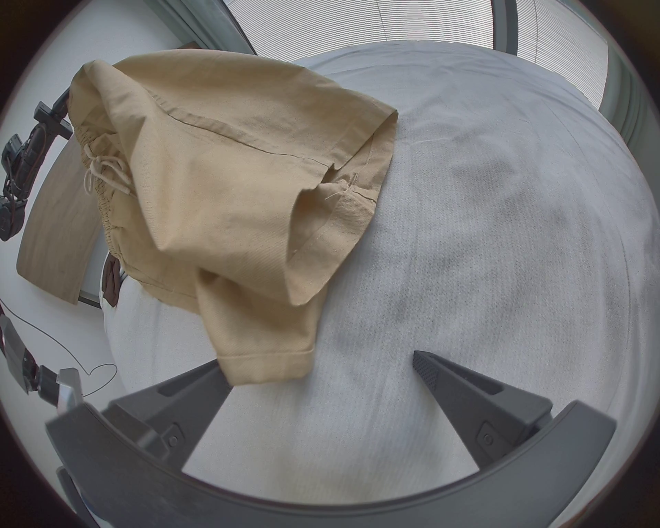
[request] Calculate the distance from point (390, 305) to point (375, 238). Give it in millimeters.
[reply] About 44 millimetres
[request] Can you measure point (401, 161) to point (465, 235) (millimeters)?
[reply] About 80 millimetres
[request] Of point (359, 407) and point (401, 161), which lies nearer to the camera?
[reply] Point (359, 407)
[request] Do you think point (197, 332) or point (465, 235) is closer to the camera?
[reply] Point (465, 235)
